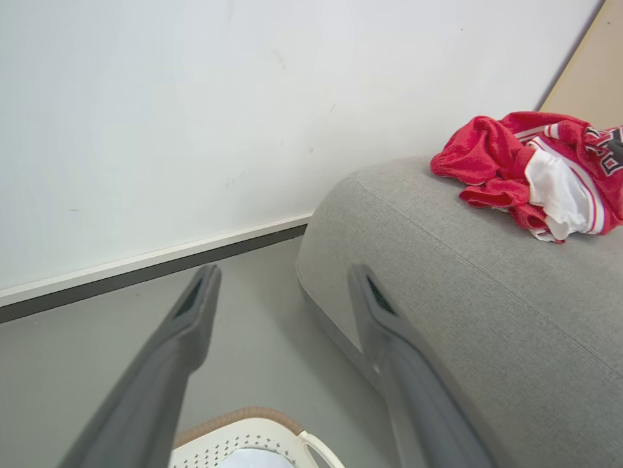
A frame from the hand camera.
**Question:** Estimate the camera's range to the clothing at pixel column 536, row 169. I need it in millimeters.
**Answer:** That's 438 mm.

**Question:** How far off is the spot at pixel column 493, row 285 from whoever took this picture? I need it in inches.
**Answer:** I'd estimate 14.8 in.

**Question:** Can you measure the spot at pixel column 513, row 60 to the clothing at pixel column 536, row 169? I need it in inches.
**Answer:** About 34.6 in apart.

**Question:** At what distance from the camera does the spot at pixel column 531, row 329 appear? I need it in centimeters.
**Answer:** Somewhere near 34.9 cm.

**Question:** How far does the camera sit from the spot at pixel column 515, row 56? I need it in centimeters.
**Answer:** The spot at pixel column 515, row 56 sits about 107.9 cm away.

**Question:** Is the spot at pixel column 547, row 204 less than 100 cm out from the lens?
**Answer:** yes

